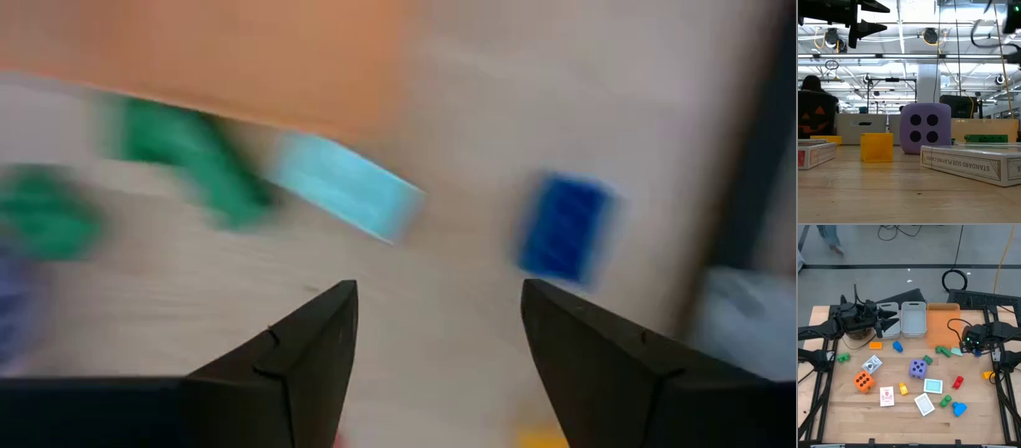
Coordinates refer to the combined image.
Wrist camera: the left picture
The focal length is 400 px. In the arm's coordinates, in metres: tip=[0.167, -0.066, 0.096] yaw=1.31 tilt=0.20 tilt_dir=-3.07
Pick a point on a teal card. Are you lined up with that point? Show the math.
Teal card: at (348, 187)
Where the gripper would land: (432, 226)
Gap right in the image ≈ -0.043 m
Gap up in the image ≈ 0.022 m
Image right, in the arm's axes = (cos(yaw), sin(yaw)) = (cos(1.31), sin(1.31)) = (0.258, 0.966)
Image up, in the arm's axes = (-sin(yaw), cos(yaw)) = (-0.966, 0.258)
Move = gap right * image right + gap up * image up = -0.043 * (0.258, 0.966) + 0.022 * (-0.966, 0.258) = (-0.032, -0.036) m
New position = tip + move = (0.167, -0.066) + (-0.032, -0.036) = (0.135, -0.102) m
Distance to move = sqrt((-0.032)^2 + (-0.036)^2) = 0.048 m
Lined up (within 0.02 m)? 0.048 >= 0.02, so no
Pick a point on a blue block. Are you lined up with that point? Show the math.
Blue block: at (563, 226)
Where the gripper would land: (432, 226)
Gap right in the image ≈ 0.064 m
Gap up in the image ≈ 0.002 m
Image right, in the arm's axes = (cos(yaw), sin(yaw)) = (cos(1.31), sin(1.31)) = (0.258, 0.966)
Image up, in the arm's axes = (-sin(yaw), cos(yaw)) = (-0.966, 0.258)
Move = gap right * image right + gap up * image up = 0.064 * (0.258, 0.966) + 0.002 * (-0.966, 0.258) = (0.015, 0.062) m
New position = tip + move = (0.167, -0.066) + (0.015, 0.062) = (0.182, -0.004) m
Distance to move = sqrt(0.015^2 + 0.062^2) = 0.064 m
Lined up (within 0.02 m)? 0.064 >= 0.02, so no
